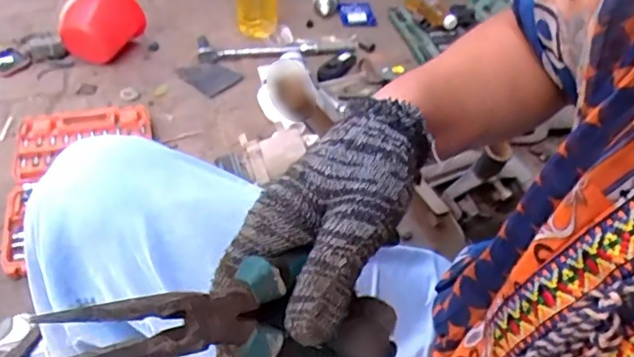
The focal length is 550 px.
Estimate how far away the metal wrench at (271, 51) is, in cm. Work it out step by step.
Edge pixels: (197, 48), (365, 48)
True size parallel to the image plane ≈ 42.3 cm
Apparent size = 365 - 197 = 168 px
Distance = focal length × true size / apparent size = 550 × 42.3 / 168 = 138.5 cm
